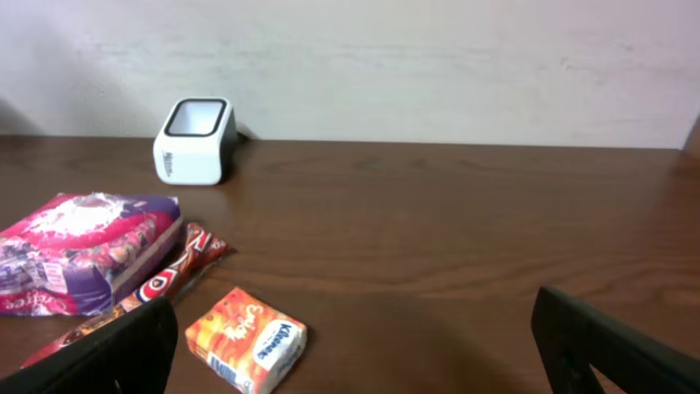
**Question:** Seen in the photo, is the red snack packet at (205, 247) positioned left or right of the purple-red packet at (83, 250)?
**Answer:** Right.

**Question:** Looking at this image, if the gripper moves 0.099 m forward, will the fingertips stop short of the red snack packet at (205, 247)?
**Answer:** Yes.

